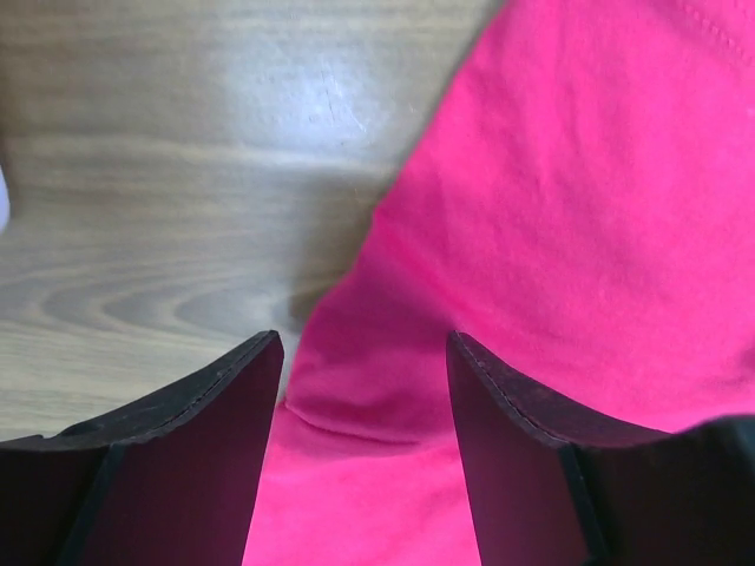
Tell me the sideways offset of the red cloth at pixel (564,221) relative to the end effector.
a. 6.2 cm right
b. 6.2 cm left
a. 6.2 cm right
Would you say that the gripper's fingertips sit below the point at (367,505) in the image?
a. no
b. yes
a. no
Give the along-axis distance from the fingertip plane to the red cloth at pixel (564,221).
2.3 cm
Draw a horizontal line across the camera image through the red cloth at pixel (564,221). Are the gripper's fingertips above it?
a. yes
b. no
b. no
